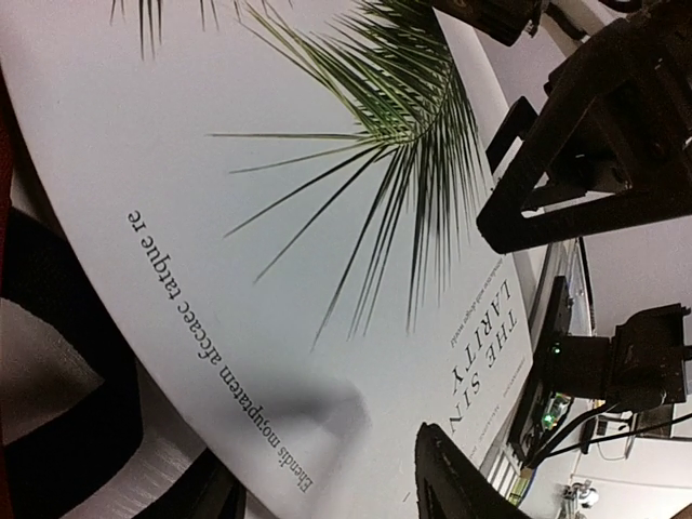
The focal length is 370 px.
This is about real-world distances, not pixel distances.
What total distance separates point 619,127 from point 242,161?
0.370ft

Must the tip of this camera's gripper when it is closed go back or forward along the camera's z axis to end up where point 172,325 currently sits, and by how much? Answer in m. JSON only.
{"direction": "back", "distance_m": 0.021}

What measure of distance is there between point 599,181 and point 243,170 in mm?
172

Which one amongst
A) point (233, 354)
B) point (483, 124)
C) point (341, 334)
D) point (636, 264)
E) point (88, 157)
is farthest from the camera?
point (636, 264)

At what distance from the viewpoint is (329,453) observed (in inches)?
3.93

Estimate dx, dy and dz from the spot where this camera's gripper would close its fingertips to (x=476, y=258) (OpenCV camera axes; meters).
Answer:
(0.064, -0.049, 0.067)

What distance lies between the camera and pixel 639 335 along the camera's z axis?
240 millimetres

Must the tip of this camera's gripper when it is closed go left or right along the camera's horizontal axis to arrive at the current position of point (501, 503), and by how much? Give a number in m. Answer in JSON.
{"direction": "right", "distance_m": 0.031}

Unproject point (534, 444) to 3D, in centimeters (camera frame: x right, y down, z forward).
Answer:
(19.2, 18.7, 28.9)

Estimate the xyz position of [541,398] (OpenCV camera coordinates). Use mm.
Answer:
(192, 137, 291)

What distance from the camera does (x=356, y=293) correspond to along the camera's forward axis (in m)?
0.109

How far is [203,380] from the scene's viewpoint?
0.076m

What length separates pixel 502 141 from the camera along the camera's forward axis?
0.182 meters

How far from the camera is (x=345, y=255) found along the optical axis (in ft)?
0.350

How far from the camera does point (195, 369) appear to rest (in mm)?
75

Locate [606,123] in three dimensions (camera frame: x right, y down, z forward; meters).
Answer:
(0.087, -0.042, 0.092)

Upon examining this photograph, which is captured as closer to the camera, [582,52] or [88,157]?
[88,157]

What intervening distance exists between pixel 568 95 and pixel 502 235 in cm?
5.1

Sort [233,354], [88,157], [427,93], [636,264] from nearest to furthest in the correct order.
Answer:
[88,157] → [233,354] → [427,93] → [636,264]

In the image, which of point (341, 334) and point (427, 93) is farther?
point (427, 93)

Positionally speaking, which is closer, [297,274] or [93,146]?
[93,146]

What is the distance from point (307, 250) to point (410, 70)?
8.4 centimetres

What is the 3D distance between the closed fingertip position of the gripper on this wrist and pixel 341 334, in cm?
3.0

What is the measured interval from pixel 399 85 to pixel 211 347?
10.8cm

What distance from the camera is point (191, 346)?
7.5 cm

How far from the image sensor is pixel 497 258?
0.578ft
